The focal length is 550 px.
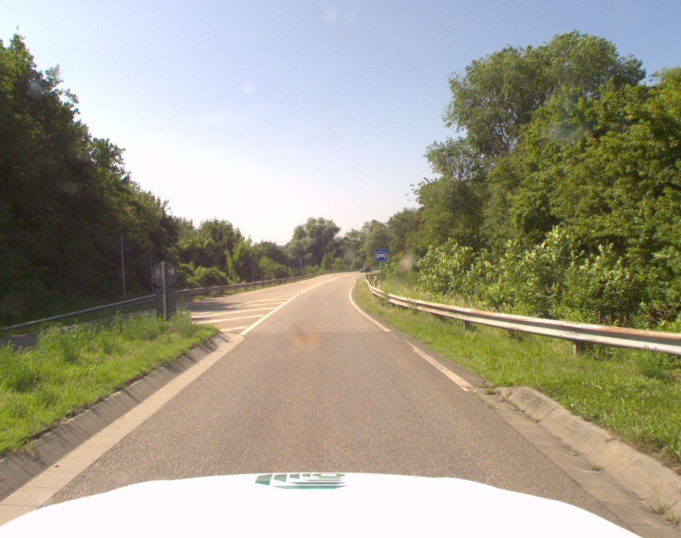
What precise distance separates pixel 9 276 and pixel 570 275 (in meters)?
21.2

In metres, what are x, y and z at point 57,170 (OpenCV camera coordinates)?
(-12.97, -4.40, 23.88)

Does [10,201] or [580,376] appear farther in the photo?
[10,201]

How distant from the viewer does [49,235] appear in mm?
24708

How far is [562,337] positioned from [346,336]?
177 inches

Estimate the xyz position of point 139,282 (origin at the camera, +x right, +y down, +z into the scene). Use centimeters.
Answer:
(-1322, 87, 3468)

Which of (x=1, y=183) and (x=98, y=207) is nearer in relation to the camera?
(x=1, y=183)

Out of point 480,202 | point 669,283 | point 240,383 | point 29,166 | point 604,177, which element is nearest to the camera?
point 240,383

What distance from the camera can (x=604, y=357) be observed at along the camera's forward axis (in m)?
10.2

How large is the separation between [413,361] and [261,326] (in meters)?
6.69

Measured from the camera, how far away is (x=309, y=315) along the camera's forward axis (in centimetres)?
1878

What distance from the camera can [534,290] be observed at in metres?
16.2

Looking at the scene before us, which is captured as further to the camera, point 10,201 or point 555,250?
point 10,201

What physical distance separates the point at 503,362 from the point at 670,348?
7.75 ft

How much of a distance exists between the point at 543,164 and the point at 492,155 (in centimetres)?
1088

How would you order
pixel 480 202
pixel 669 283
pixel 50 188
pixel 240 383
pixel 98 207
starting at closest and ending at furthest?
pixel 240 383 → pixel 669 283 → pixel 50 188 → pixel 98 207 → pixel 480 202

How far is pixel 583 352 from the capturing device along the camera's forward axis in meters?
9.87

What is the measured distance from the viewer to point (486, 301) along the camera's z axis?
1908 cm

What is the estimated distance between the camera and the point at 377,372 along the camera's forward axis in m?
8.13

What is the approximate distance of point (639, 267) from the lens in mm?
15558

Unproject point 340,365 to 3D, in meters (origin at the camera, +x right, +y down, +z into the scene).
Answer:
(-0.05, 1.49, 8.66)

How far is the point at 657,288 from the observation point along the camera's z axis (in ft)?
47.3

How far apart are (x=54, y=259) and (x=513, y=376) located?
23752 millimetres
